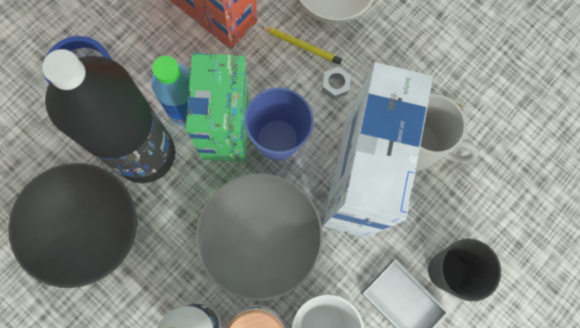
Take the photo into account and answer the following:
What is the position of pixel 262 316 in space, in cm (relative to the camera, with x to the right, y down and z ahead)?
(-3.2, 17.5, 61.2)

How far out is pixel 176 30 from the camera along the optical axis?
0.802 m

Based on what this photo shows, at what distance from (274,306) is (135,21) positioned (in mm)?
462

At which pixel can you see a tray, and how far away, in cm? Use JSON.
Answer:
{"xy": [404, 303], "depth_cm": 72.7}

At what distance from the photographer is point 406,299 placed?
28.65 inches

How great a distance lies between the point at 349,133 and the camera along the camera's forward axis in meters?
0.663

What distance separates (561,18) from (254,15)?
476 mm

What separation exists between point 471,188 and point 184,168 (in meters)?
0.411

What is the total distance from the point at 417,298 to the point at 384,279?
0.170ft

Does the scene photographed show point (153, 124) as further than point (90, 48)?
No

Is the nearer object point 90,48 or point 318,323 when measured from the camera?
point 318,323

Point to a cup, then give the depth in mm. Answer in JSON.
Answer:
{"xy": [466, 270], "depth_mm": 733}

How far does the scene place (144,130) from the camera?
0.588m

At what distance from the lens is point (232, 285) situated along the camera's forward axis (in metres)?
0.695

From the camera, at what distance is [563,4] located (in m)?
0.838

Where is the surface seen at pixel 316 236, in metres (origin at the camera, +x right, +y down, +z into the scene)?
(0.036, 0.096, 0.706)

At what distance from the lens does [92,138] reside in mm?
522

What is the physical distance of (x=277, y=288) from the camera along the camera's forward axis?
2.292 feet
